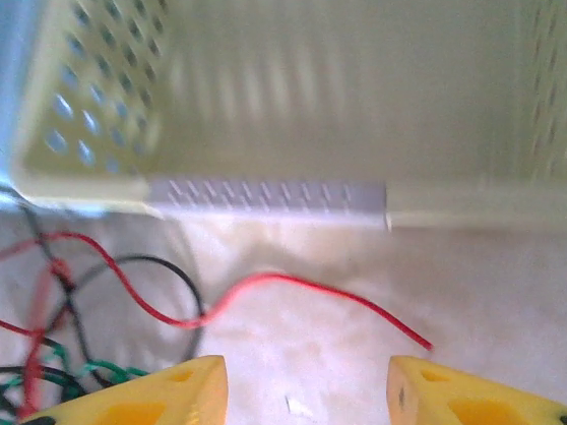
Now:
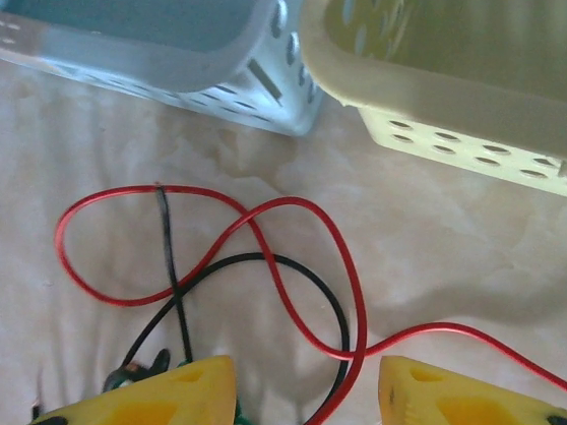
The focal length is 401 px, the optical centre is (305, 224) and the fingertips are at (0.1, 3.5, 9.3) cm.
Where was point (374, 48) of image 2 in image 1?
[113, 156]
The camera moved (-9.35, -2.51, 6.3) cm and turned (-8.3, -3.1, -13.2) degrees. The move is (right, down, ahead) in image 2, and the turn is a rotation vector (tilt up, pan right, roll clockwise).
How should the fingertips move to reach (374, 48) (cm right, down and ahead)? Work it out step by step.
Match in image 1: (113, 156)
Lens distortion: small
Without the rotation = (113, 156) rotated by (8.3, 3.1, 13.2) degrees = (159, 56)
Disparity in x = 159 - 374 = -215 px
Pixels from centre = 159 - 305 = -146 px
Depth = (focal length * move right - pixels from centre * move ahead) / disparity = (401 * (-9.35) - (-146) * 6.3) / (-215) = (-3749.35 - (-919.8)) / (-215) = -2829.55 / (-215) = 13.2 cm
Right of the camera = (x - centre x) * depth / focal length = (374 - 305) * 13.2 / 401 = 2.3 cm
Down from the camera = (y - centre y) * depth / focal length = (48 - 224) * 13.2 / 401 = -5.8 cm
From the fingertips = (right, down, depth) - fingertips = (2.3, -5.8, 13.2) - (0.1, 3.5, 9.3) = (2.2, -9.3, 3.9) cm
Between the fingers? no
